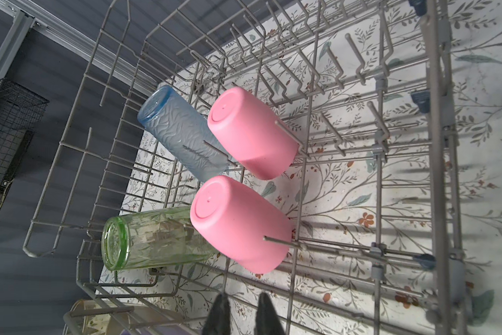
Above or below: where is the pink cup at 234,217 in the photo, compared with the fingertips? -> Above.
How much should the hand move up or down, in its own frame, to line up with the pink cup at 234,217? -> Down: 2.6 in.
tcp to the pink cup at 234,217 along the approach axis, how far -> 5.3 in.
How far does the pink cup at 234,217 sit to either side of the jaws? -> Left: 0.2 in.
